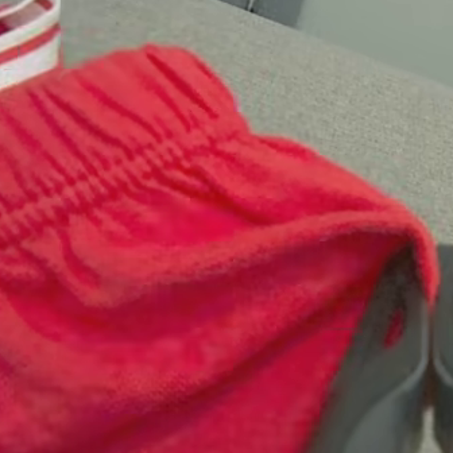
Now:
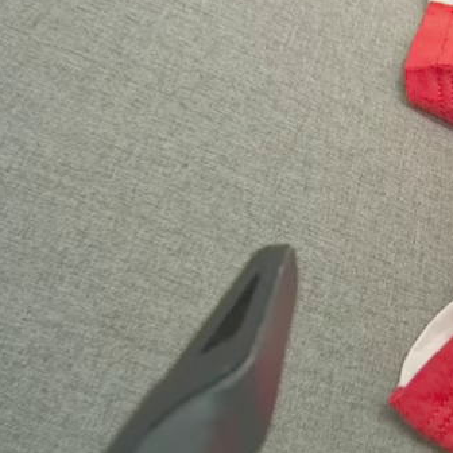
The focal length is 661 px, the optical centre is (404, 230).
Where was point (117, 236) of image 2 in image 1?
out of view
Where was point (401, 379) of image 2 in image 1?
out of view
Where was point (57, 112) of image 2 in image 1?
out of view
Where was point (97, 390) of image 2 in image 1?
out of view
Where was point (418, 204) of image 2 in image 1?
out of view
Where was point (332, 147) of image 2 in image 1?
out of view
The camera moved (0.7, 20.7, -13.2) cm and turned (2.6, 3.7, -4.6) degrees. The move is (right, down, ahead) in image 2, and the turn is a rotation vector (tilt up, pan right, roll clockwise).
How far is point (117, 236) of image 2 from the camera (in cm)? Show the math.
Same point in image 1: out of view, so can't triangulate
Depth by eye ≈ 18.1 cm
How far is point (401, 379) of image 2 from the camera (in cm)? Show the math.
Same point in image 1: out of view, so can't triangulate
Depth by eye ≈ 19.6 cm
